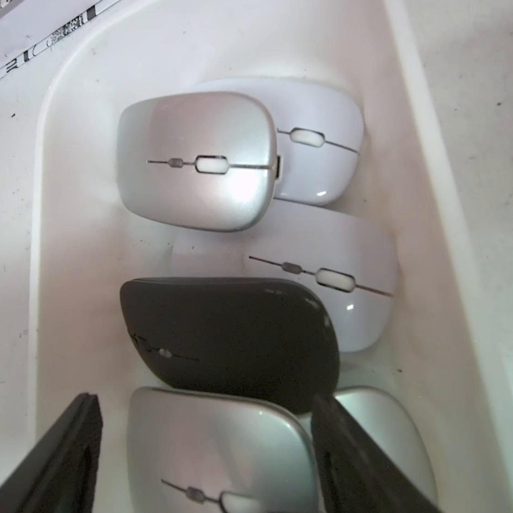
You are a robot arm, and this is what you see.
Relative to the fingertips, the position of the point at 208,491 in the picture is lower.
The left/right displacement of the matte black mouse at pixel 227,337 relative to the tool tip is 0.4 cm to the right.
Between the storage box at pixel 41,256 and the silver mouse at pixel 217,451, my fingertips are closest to the silver mouse.
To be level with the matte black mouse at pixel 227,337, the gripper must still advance 3.2 cm.
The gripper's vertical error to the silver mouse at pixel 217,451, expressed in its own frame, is 2.8 cm down.
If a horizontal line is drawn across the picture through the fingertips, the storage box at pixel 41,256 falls above it.
